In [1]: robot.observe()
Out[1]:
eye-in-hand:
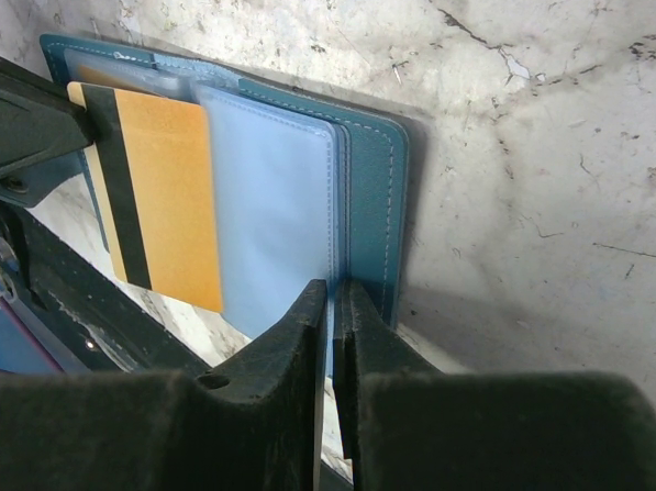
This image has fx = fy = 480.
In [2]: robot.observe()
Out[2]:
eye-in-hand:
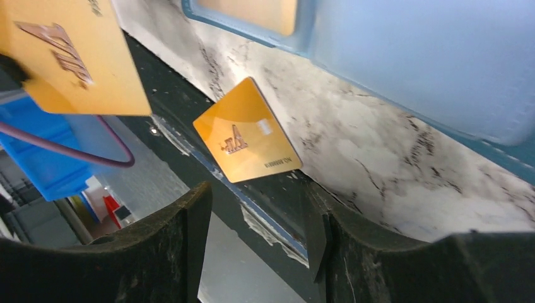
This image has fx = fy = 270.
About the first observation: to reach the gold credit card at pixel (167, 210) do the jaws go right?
no
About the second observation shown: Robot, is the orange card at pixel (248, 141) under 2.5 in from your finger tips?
yes
